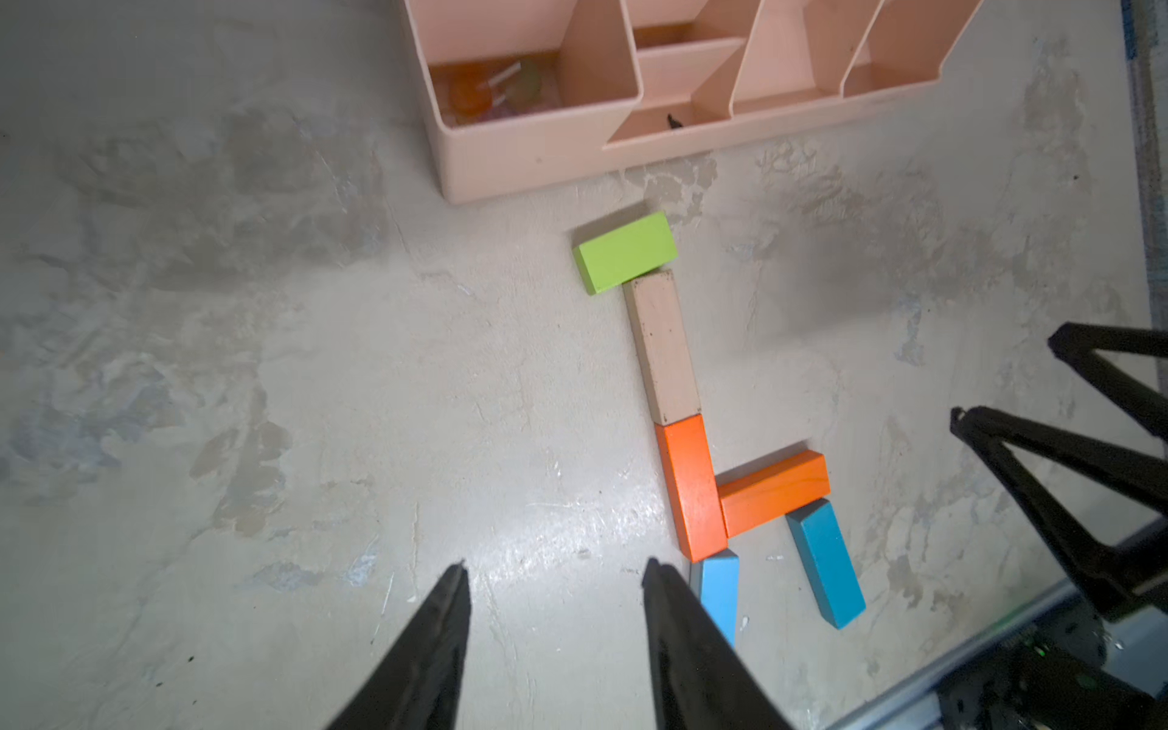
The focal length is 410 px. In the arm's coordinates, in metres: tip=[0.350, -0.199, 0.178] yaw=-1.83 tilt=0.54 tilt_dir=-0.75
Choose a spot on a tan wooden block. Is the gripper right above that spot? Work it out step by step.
Tan wooden block: pixel (651, 292)
Spot straight below the gripper: (498, 447)
Offset right in the picture ≈ 0.094 m
Offset up in the picture ≈ 0.088 m
Picture right, in the arm's axes = (cos(yaw), sin(yaw)) = (cos(-1.83), sin(-1.83)) = (-0.256, -0.967)
Picture up, in the arm's axes = (-sin(yaw), cos(yaw)) = (0.967, -0.256)
Move = offset right * picture right + offset up * picture up = 0.094 * (-0.256, -0.967) + 0.088 * (0.967, -0.256) = (0.061, -0.113) m
Goal = tip + move = (0.350, -0.199) + (0.061, -0.113) = (0.411, -0.312) m
Length of the move = sqrt(0.061^2 + (-0.113)^2) = 0.128 m
Lined up (within 0.02 m)? 0.128 >= 0.02, so no
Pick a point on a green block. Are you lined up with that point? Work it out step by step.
Green block: pixel (639, 247)
Spot straight below the gripper: (498, 447)
Offset right in the picture ≈ 0.085 m
Offset up in the picture ≈ 0.114 m
Picture right, in the arm's axes = (cos(yaw), sin(yaw)) = (cos(-1.83), sin(-1.83)) = (-0.256, -0.967)
Picture up, in the arm's axes = (-sin(yaw), cos(yaw)) = (0.967, -0.256)
Move = offset right * picture right + offset up * picture up = 0.085 * (-0.256, -0.967) + 0.114 * (0.967, -0.256) = (0.088, -0.111) m
Goal = tip + move = (0.350, -0.199) + (0.088, -0.111) = (0.438, -0.310) m
Length of the move = sqrt(0.088^2 + (-0.111)^2) = 0.142 m
Lined up (within 0.02 m)? 0.142 >= 0.02, so no
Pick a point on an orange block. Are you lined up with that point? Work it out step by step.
Orange block: pixel (695, 503)
Spot straight below the gripper: (498, 447)
Offset right in the picture ≈ 0.129 m
Offset up in the picture ≈ -0.040 m
Picture right, in the arm's axes = (cos(yaw), sin(yaw)) = (cos(-1.83), sin(-1.83)) = (-0.256, -0.967)
Picture up, in the arm's axes = (-sin(yaw), cos(yaw)) = (0.967, -0.256)
Move = offset right * picture right + offset up * picture up = 0.129 * (-0.256, -0.967) + (-0.040) * (0.967, -0.256) = (-0.072, -0.115) m
Goal = tip + move = (0.350, -0.199) + (-0.072, -0.115) = (0.278, -0.314) m
Length of the move = sqrt((-0.072)^2 + (-0.115)^2) = 0.136 m
Lined up (within 0.02 m)? 0.136 >= 0.02, so no
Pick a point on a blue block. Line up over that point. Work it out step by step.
Blue block: pixel (813, 523)
Spot straight below the gripper: (498, 447)
Offset right in the picture ≈ 0.227 m
Offset up in the picture ≈ -0.063 m
Picture right, in the arm's axes = (cos(yaw), sin(yaw)) = (cos(-1.83), sin(-1.83)) = (-0.256, -0.967)
Picture up, in the arm's axes = (-sin(yaw), cos(yaw)) = (0.967, -0.256)
Move = offset right * picture right + offset up * picture up = 0.227 * (-0.256, -0.967) + (-0.063) * (0.967, -0.256) = (-0.119, -0.203) m
Goal = tip + move = (0.350, -0.199) + (-0.119, -0.203) = (0.231, -0.402) m
Length of the move = sqrt((-0.119)^2 + (-0.203)^2) = 0.235 m
Already lined up (within 0.02 m)? 0.235 >= 0.02, so no
